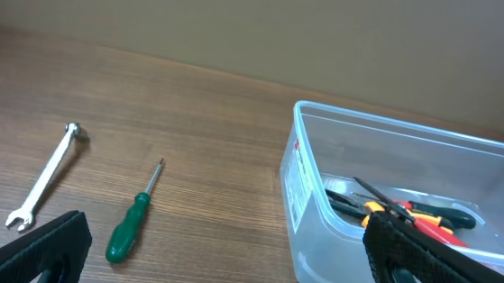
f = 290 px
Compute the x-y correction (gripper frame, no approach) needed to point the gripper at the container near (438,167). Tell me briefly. It's 27.2 cm right and 14.7 cm down.
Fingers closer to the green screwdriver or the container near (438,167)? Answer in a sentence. Given the container and the green screwdriver, the closer one to the gripper is the green screwdriver.
